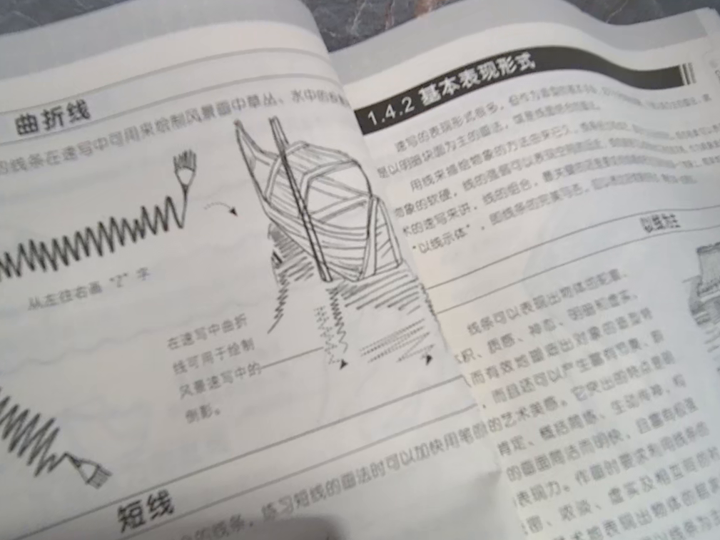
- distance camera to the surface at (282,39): 12.8 cm
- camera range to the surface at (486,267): 13.1 cm
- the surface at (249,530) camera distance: 9.2 cm
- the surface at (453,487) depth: 10.5 cm
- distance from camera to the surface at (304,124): 12.2 cm
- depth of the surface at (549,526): 11.0 cm
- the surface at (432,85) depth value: 14.9 cm
